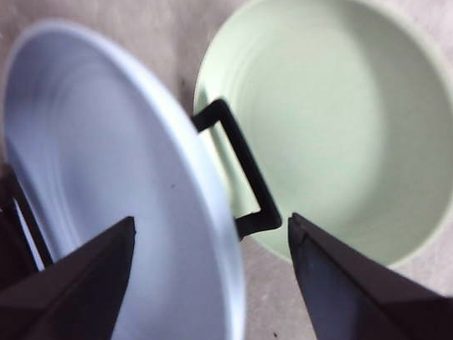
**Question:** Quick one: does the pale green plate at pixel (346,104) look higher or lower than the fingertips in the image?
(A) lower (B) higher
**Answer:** (B)

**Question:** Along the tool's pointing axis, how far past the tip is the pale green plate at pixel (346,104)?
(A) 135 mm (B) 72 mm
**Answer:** (A)

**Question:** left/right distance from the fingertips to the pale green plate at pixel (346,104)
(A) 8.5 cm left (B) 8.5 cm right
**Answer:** (B)

